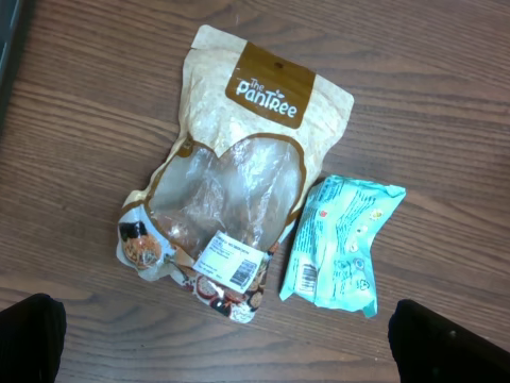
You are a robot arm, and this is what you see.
In the camera image, which way does the gripper travel when it goes straight from the teal packet at pixel (352,205) over to the beige snack pouch: right or left? left
Counting objects from the left edge of the photo, would the beige snack pouch be counted before the teal packet at pixel (352,205)? yes
